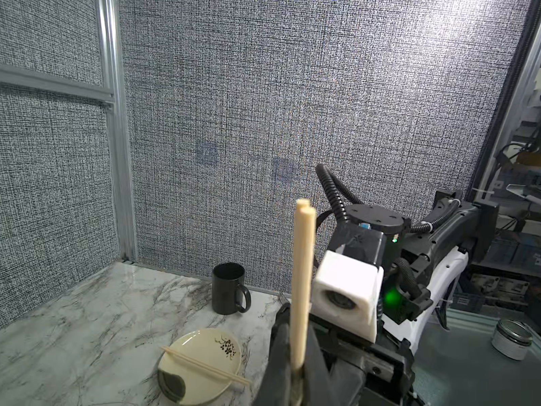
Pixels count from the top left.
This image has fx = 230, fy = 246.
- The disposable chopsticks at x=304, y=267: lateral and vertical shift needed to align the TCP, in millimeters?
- Right 4 mm, up 44 mm
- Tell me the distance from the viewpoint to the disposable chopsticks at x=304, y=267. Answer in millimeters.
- 65 mm
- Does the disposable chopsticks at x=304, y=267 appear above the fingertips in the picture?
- Yes
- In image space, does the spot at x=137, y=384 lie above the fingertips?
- No
